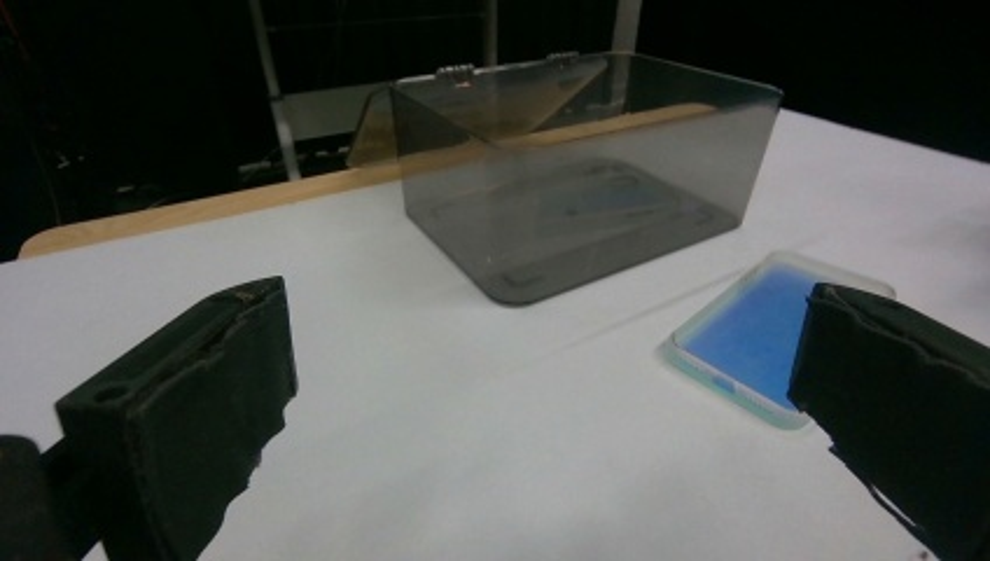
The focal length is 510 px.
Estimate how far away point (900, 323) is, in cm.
7.2
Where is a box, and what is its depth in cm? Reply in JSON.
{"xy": [580, 157], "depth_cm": 26.7}
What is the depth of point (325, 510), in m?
0.20
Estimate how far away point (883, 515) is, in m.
0.20
